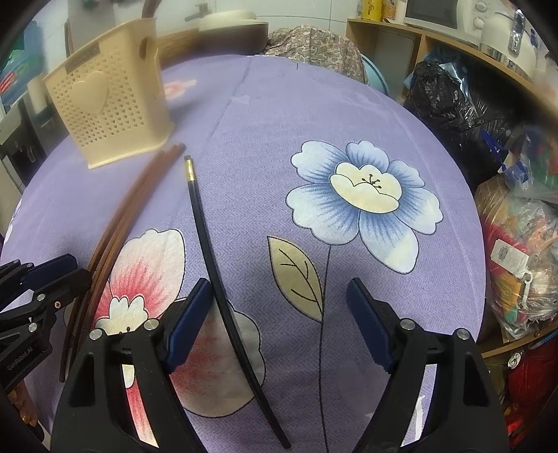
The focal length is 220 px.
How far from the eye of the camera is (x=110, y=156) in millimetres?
196

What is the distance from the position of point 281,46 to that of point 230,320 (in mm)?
826

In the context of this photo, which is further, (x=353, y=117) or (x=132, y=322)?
(x=353, y=117)

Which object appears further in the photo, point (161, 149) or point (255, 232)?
point (161, 149)

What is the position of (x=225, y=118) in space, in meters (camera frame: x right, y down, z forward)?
(-0.067, -0.133, 0.238)

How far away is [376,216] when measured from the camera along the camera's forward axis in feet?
0.497

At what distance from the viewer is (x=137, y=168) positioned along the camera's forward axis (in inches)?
7.41

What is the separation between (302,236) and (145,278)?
0.112 meters

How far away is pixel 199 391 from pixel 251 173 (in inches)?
6.49

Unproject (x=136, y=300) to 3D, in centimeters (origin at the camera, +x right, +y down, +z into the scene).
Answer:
(-9.4, 5.0, 11.2)

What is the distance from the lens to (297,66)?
0.376 metres

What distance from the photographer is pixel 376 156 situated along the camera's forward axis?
193 millimetres

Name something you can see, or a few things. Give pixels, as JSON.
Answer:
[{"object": "holder", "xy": [108, 104]}, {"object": "gold band", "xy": [189, 169]}]

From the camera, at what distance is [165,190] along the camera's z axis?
0.167m

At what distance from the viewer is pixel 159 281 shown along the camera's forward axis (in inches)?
4.77

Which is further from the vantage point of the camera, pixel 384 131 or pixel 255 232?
pixel 384 131

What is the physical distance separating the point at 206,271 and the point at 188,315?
0.047m

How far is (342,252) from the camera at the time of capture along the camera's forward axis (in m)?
0.135
